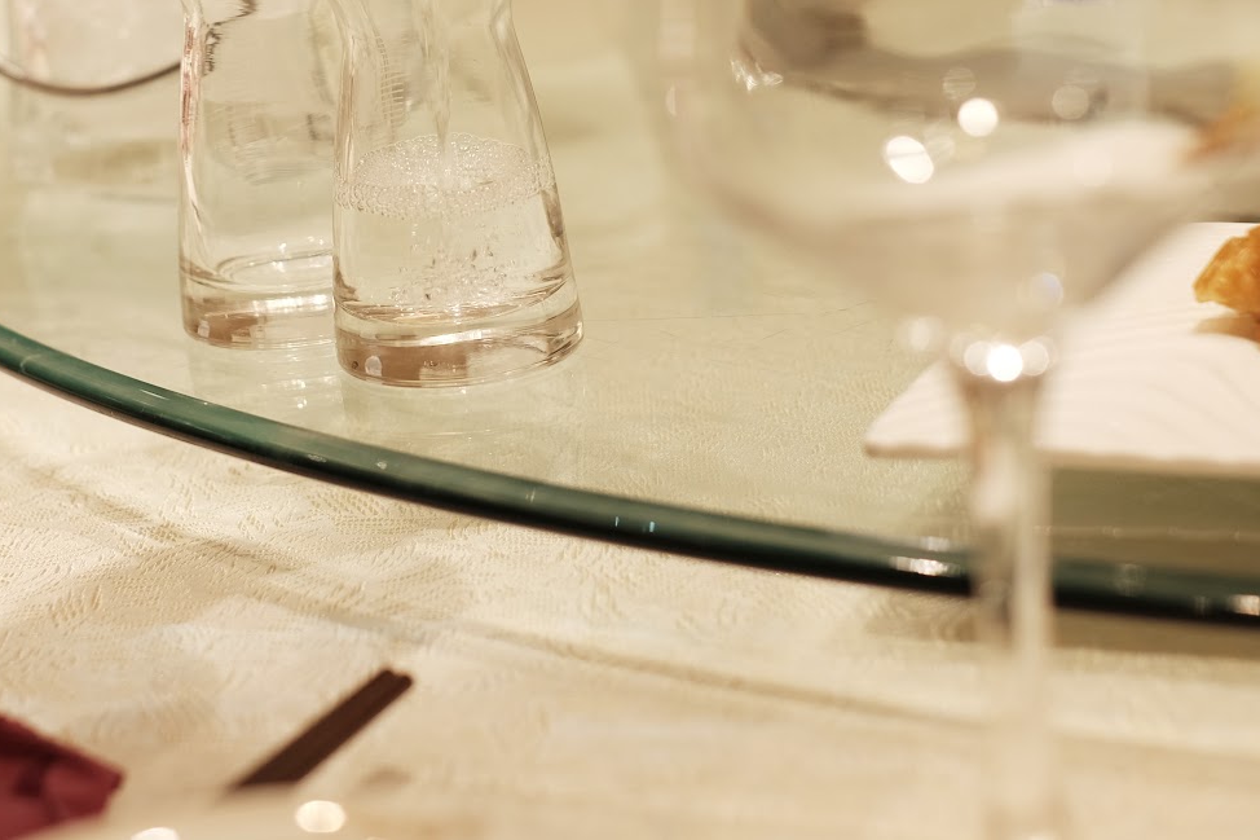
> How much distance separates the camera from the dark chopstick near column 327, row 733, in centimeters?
71.7 centimeters or so.
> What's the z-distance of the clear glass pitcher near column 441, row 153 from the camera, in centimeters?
84.4 centimeters, roughly.
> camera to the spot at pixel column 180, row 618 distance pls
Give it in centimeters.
Depth: 77.0 centimeters.
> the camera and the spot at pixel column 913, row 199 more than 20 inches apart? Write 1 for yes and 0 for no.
1
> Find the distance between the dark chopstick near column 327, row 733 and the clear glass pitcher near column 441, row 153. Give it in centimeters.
Roughly 17.6 centimeters.
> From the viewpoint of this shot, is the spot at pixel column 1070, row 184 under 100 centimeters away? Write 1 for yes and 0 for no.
1
